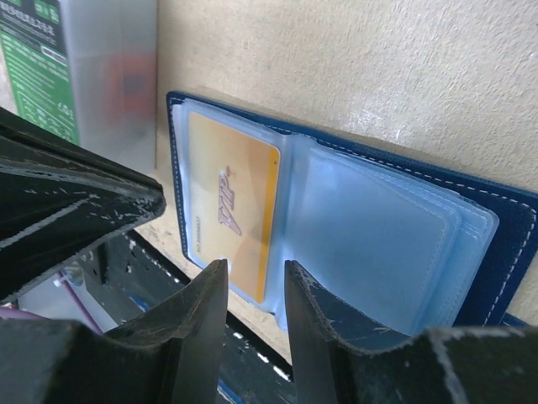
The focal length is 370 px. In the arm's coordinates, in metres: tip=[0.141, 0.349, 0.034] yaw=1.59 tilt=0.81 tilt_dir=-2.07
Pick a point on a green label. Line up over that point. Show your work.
Green label: pixel (28, 17)
Where the gripper would land: (282, 254)
Error right in the image: about -0.117 m
Error up in the image: about 0.094 m
Image right, in the arm's axes = (cos(yaw), sin(yaw)) = (cos(1.59), sin(1.59)) = (-0.019, 1.000)
Image up, in the arm's axes = (-sin(yaw), cos(yaw)) = (-1.000, -0.019)
Move = error right * image right + error up * image up = -0.117 * (-0.019, 1.000) + 0.094 * (-1.000, -0.019) = (-0.092, -0.119) m
Target = tip + move = (0.141, 0.349) + (-0.092, -0.119) = (0.049, 0.230) m
Length of the move = sqrt((-0.092)^2 + (-0.119)^2) = 0.150 m
Already lined up (within 0.02 m)? 0.150 >= 0.02, so no
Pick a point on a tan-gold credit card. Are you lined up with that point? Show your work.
Tan-gold credit card: pixel (233, 172)
Where the gripper would land: (282, 254)
Error right in the image: about -0.026 m
Error up in the image: about 0.032 m
Image right, in the arm's axes = (cos(yaw), sin(yaw)) = (cos(1.59), sin(1.59)) = (-0.019, 1.000)
Image up, in the arm's axes = (-sin(yaw), cos(yaw)) = (-1.000, -0.019)
Move = error right * image right + error up * image up = -0.026 * (-0.019, 1.000) + 0.032 * (-1.000, -0.019) = (-0.032, -0.027) m
Target = tip + move = (0.141, 0.349) + (-0.032, -0.027) = (0.109, 0.322) m
Length of the move = sqrt((-0.032)^2 + (-0.027)^2) = 0.042 m
Lined up (within 0.02 m)? 0.042 >= 0.02, so no
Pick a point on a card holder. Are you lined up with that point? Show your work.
Card holder: pixel (434, 231)
Where the gripper would land: (282, 254)
Error right in the image: about 0.059 m
Error up in the image: about 0.035 m
Image right, in the arm's axes = (cos(yaw), sin(yaw)) = (cos(1.59), sin(1.59)) = (-0.019, 1.000)
Image up, in the arm's axes = (-sin(yaw), cos(yaw)) = (-1.000, -0.019)
Move = error right * image right + error up * image up = 0.059 * (-0.019, 1.000) + 0.035 * (-1.000, -0.019) = (-0.036, 0.058) m
Target = tip + move = (0.141, 0.349) + (-0.036, 0.058) = (0.105, 0.407) m
Length of the move = sqrt((-0.036)^2 + 0.058^2) = 0.068 m
Lined up (within 0.02 m)? 0.068 >= 0.02, so no
